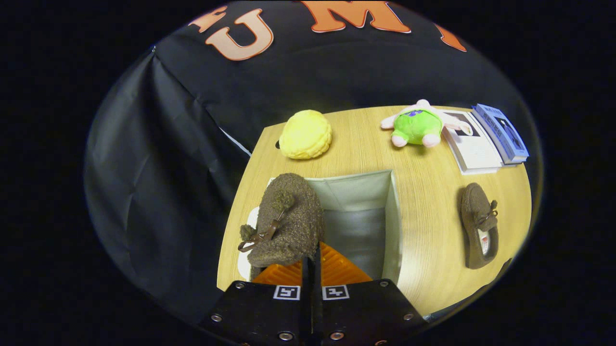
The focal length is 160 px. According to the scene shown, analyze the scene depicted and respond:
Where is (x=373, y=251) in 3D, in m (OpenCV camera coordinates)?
(0.119, 0.163, 0.263)

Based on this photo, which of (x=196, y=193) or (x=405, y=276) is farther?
(x=196, y=193)

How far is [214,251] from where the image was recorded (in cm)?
62.9

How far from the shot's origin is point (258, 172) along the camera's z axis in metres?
0.517

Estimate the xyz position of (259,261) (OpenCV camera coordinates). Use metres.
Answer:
(-0.040, 0.072, 0.100)

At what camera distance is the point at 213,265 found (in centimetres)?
58.5

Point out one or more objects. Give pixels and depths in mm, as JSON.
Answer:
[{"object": "brown fuzzy shoe", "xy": [288, 220], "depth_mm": 129}, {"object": "tabletop", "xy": [423, 192], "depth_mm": 288}, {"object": "open storage box", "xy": [358, 192], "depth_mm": 240}]

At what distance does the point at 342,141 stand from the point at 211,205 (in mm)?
720

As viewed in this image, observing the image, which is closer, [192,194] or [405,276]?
[405,276]

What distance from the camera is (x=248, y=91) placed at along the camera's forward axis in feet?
1.847

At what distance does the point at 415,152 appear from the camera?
350 millimetres

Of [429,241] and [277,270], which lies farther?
[429,241]

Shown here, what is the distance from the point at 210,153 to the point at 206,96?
1.143 feet

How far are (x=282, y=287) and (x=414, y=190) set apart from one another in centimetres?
34.3

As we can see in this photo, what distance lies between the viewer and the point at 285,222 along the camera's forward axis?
0.128m

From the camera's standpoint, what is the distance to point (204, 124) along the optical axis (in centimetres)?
61.7

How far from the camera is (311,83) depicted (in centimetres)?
50.6

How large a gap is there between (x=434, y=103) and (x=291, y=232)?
717 mm
